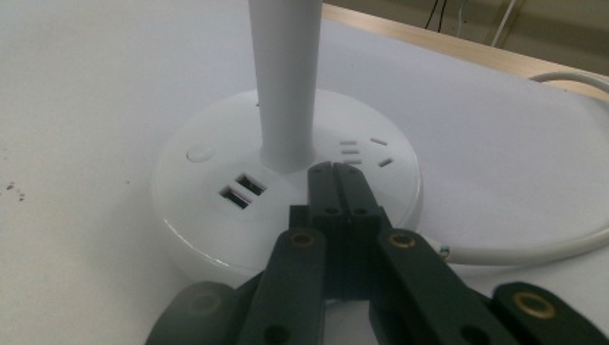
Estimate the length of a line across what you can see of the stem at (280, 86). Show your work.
True size ≈ 1.9 cm
Edge pixels: (257, 86), (315, 86)
Apparent size = 315 - 257 = 58 px
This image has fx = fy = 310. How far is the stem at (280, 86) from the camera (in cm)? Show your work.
Distance from the camera = focal length * true size / apparent size = 310 * 1.9 / 58 = 10.2 cm
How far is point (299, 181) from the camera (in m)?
0.123
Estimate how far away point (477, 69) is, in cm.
25.4
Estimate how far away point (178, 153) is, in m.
0.134
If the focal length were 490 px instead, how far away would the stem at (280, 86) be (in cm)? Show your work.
Distance from the camera = focal length * true size / apparent size = 490 * 1.9 / 58 = 16.1 cm
